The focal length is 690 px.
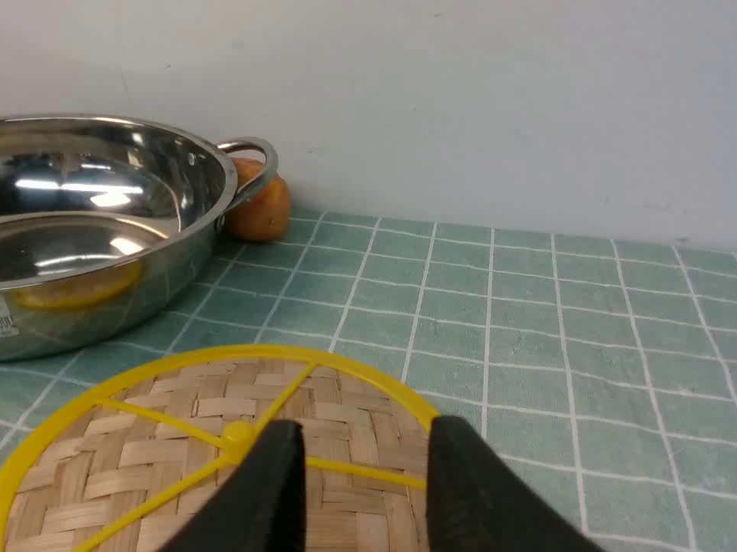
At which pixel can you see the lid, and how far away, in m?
(162, 461), 0.309 m

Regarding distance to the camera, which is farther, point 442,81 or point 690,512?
point 442,81

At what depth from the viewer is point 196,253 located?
1.441 ft

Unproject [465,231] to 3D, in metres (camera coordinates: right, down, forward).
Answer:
(0.083, -0.038, 0.599)

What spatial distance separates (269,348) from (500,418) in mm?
140

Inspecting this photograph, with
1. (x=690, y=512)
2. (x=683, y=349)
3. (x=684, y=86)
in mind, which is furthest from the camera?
(x=684, y=86)

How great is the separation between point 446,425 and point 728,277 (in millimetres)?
506

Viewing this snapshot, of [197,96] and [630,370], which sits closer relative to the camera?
[630,370]

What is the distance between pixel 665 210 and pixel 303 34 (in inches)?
12.71

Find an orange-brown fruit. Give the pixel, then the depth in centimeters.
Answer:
(262, 210), 52.9 centimeters

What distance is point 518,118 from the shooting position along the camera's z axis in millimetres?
555

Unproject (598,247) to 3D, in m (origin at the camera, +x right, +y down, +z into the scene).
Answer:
(0.188, -0.023, 0.579)

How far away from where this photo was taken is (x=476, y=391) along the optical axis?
40.9cm

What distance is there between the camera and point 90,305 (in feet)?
1.27

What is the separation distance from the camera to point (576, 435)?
1.243 ft

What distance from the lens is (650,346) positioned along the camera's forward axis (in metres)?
0.46

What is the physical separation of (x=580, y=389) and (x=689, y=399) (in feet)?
0.20

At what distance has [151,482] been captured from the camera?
298 mm

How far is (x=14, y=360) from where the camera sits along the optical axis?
0.41 meters
